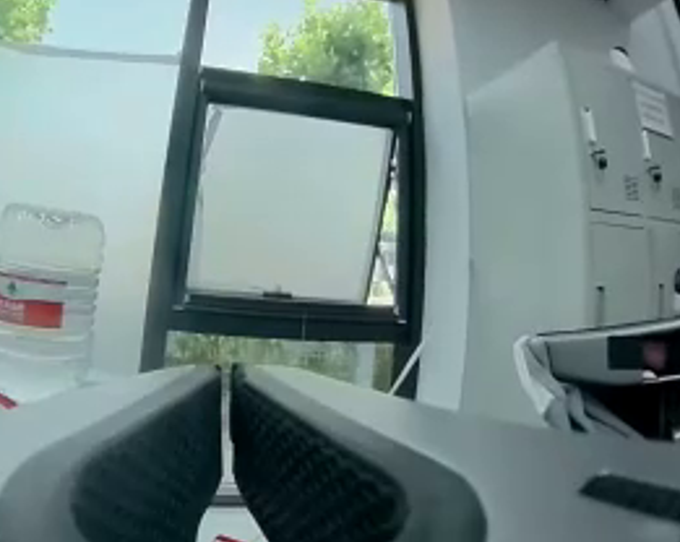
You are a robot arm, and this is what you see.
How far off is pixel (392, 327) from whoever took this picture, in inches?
63.8 in
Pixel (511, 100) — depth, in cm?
120.8 cm
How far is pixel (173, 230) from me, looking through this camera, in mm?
1253 mm
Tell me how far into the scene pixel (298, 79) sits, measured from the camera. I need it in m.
1.517 m
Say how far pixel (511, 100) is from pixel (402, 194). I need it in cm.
58.8 cm
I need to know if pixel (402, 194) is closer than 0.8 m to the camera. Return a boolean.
false
